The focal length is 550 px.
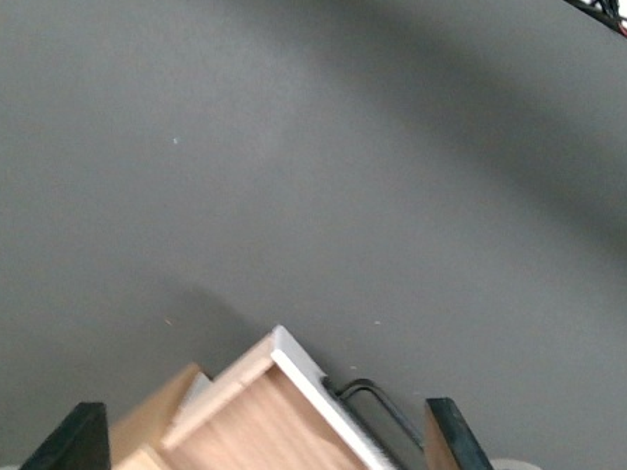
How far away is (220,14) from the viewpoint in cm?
59.0

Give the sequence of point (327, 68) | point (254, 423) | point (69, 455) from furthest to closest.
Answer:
point (327, 68), point (254, 423), point (69, 455)

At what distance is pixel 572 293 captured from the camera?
2.062ft

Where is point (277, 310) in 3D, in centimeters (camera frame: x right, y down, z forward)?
(-4.2, 8.6, 62.3)

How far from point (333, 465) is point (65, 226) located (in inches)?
15.23

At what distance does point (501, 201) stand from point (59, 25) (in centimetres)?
52.9

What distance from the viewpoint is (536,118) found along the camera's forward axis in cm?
60.9

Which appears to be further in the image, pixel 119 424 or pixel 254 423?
pixel 119 424

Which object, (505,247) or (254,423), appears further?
(505,247)

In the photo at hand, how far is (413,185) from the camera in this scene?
613 millimetres

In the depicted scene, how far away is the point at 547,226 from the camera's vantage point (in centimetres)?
62.0

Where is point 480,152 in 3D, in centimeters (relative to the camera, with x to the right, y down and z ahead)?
(18.7, -9.3, 61.1)

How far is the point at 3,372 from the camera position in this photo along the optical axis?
24.47 inches

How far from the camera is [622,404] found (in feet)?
2.107

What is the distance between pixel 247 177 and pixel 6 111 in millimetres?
279

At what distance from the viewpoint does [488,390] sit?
637 mm

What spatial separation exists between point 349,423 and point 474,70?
0.399 m

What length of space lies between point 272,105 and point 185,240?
0.589 feet

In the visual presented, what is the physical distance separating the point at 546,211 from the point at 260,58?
36.4 cm

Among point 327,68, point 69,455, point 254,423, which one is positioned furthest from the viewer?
point 327,68

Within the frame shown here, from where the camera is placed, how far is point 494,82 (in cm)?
60.4

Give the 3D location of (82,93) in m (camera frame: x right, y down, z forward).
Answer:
(-0.257, -0.157, 0.594)
